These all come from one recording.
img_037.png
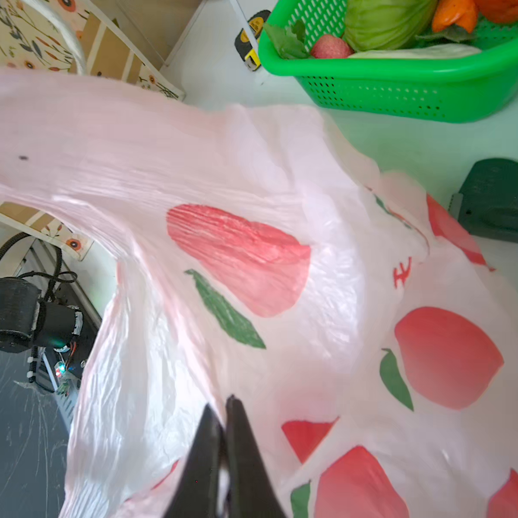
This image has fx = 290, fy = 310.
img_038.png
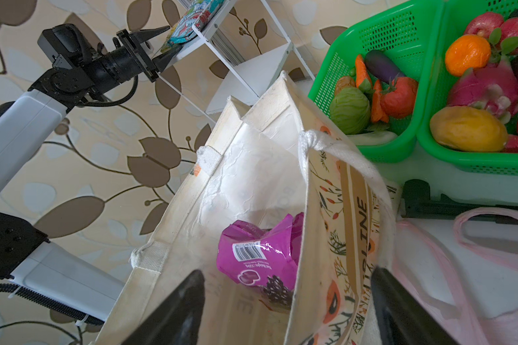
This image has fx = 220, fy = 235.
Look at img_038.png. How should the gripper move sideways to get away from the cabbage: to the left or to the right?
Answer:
Left.
